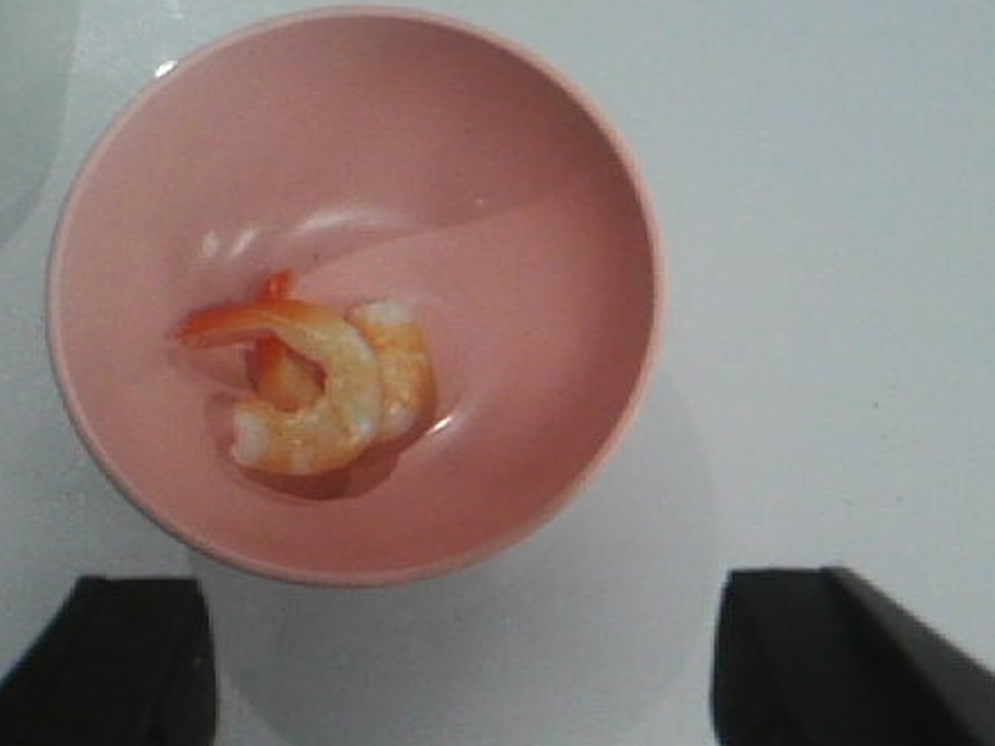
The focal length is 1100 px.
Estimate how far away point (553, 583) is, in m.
0.285
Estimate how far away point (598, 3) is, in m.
0.335
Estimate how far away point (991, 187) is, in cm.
31.7
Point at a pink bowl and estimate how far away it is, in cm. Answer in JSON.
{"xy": [373, 151], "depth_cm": 29.3}
